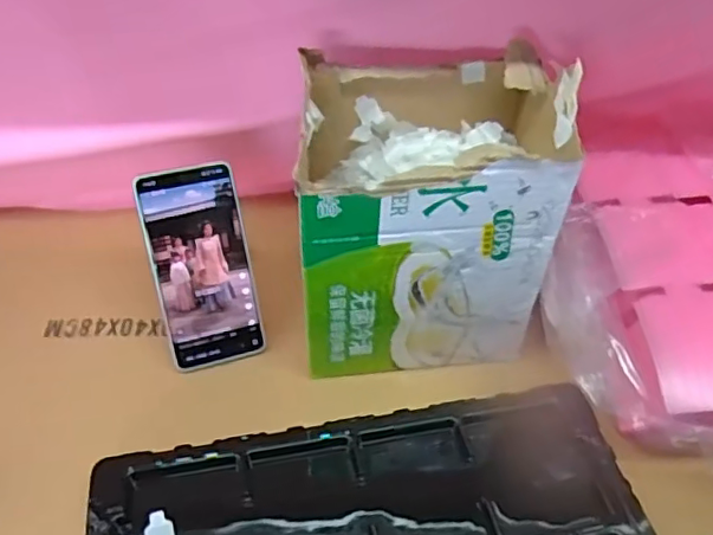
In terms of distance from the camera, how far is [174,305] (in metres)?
0.549

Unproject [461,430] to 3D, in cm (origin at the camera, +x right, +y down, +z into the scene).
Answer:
(8.0, 12.4, 51.2)

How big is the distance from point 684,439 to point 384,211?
268 millimetres

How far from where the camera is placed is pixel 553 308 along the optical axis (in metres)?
0.557

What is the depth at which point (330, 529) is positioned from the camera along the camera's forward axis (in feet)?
1.515

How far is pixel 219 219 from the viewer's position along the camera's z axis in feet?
1.791

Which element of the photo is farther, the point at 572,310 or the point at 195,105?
the point at 195,105

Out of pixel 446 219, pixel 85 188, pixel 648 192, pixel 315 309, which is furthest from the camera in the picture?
pixel 85 188

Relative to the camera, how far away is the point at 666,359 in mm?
471

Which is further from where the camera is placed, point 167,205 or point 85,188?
point 85,188

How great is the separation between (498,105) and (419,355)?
0.720 ft

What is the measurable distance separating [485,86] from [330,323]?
0.763 ft

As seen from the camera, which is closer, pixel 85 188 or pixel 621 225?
pixel 621 225

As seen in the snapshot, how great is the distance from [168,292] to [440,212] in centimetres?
23.8

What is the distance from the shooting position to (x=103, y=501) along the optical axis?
0.464 metres

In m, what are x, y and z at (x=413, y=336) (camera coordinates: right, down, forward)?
(0.046, 0.056, 0.544)

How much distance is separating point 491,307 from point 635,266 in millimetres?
117

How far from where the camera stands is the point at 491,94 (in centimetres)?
55.7

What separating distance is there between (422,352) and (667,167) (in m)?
0.283

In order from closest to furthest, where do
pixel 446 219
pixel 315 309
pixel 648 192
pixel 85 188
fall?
pixel 446 219 < pixel 315 309 < pixel 648 192 < pixel 85 188

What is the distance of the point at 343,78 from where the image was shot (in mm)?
509

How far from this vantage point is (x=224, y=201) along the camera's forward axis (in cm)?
54.4

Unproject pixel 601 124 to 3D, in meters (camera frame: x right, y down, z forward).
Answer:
(0.241, -0.140, 0.661)
